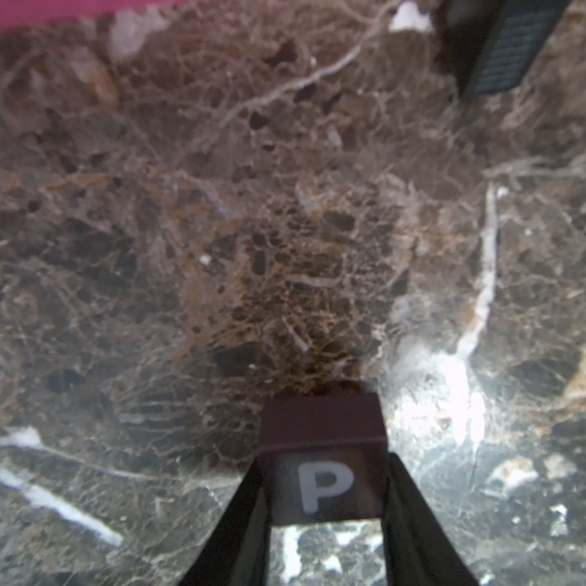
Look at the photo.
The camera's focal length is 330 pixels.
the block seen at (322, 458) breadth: 3.1 cm
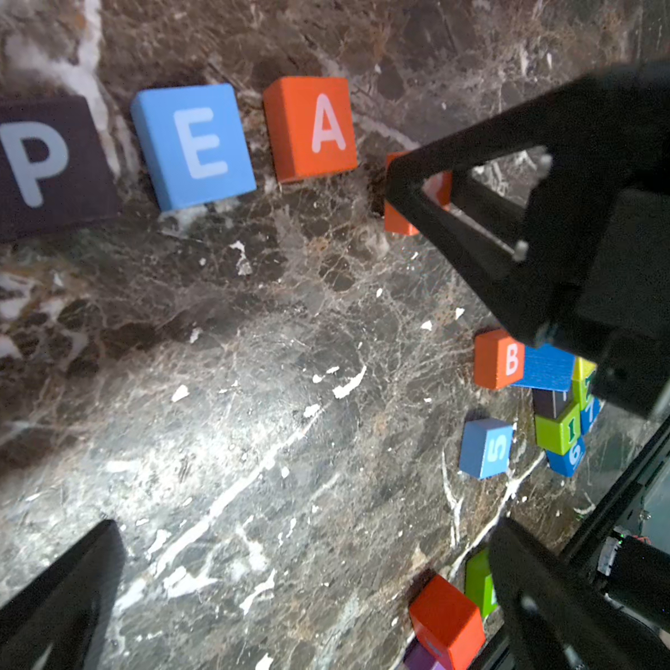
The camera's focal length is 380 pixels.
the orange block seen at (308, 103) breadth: 3.2 cm
